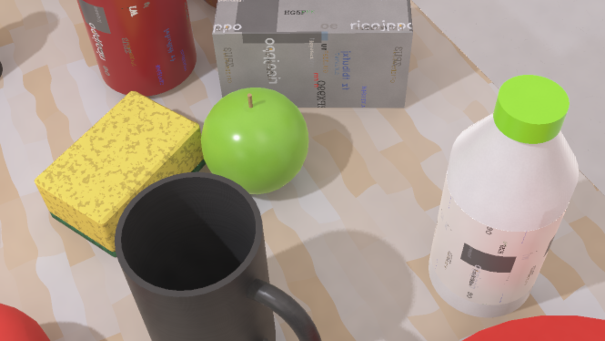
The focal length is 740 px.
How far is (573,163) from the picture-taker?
356 millimetres

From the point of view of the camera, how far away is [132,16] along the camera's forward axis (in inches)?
18.86

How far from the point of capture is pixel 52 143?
1.701 feet

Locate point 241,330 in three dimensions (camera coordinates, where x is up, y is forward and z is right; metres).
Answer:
(-0.077, 0.358, -0.030)

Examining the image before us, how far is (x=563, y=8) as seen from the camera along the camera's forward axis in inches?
75.41

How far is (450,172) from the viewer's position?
1.208 feet

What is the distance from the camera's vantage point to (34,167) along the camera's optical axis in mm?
505

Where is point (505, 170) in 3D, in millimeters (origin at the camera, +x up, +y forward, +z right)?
(0, 342, 92)

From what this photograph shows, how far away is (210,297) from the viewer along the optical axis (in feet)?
1.054

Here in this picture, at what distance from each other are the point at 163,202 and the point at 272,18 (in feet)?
0.573

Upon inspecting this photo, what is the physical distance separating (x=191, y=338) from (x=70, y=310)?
0.123 metres

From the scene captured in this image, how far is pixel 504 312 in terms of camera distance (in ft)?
1.395

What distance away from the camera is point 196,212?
0.380 metres

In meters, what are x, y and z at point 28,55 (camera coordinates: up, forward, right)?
(0.091, 0.577, -0.217)
